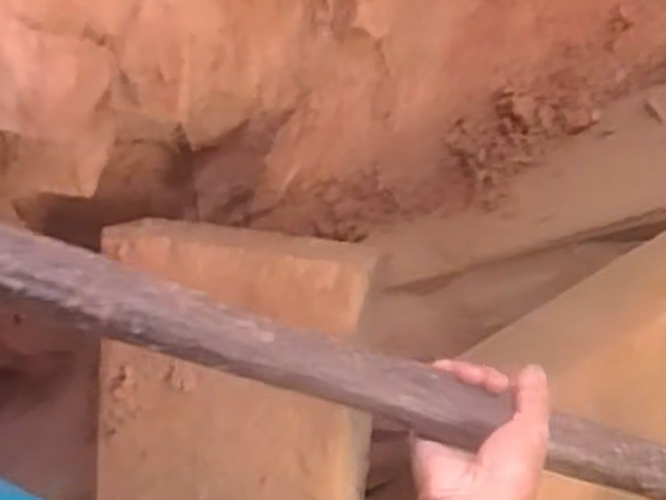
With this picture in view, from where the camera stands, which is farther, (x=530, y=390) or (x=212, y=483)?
(x=212, y=483)

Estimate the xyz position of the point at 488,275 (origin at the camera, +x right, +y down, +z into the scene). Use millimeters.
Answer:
(170, 28, 992)

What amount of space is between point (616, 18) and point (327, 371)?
0.68m

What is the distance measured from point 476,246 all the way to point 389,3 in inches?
11.25

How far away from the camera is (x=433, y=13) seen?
1.05 m

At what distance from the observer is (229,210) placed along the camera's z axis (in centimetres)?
114.3

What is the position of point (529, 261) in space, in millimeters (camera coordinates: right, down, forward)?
(210, 12, 970)

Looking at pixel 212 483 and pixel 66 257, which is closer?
pixel 66 257

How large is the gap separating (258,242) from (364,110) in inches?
8.26

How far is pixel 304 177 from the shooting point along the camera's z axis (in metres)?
1.11

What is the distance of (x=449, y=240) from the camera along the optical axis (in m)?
1.03

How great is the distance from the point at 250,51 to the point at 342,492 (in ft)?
1.61

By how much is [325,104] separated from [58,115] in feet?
1.20

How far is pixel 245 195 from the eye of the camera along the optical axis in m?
1.13

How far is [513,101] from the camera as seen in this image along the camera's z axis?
104.7 cm

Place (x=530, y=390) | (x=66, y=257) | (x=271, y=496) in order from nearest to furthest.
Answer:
(x=66, y=257)
(x=530, y=390)
(x=271, y=496)

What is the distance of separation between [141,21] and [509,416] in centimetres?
58.4

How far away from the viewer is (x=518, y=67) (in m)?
1.06

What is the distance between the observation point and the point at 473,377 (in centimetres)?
55.0

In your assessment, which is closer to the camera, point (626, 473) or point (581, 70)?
point (626, 473)

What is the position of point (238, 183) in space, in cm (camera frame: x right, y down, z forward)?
(-10.5, -7.6, 114.6)

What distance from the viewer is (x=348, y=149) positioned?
43.69 inches

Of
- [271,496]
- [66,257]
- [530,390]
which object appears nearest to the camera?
[66,257]
